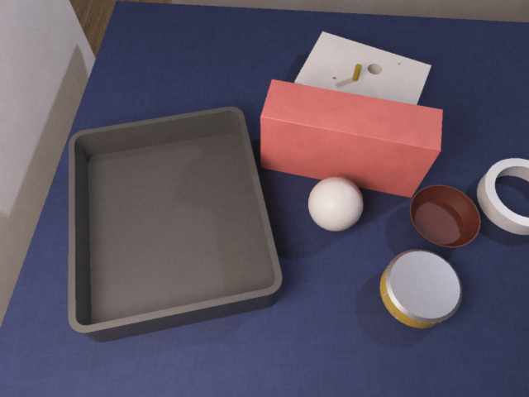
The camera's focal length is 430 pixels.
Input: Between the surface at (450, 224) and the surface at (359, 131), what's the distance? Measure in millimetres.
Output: 178 millimetres
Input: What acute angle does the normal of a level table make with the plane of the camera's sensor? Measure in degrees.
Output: 62 degrees
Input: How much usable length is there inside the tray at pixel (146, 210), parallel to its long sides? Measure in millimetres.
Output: 245 millimetres
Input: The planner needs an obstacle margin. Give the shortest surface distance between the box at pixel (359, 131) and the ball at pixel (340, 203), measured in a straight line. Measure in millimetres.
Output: 17 millimetres
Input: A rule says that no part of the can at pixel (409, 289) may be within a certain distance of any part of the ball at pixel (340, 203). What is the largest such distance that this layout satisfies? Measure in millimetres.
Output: 60 millimetres
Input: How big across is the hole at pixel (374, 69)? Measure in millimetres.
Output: 21 millimetres
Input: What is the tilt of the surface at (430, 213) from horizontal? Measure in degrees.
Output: 0 degrees
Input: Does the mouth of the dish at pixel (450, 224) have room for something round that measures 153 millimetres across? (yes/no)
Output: no
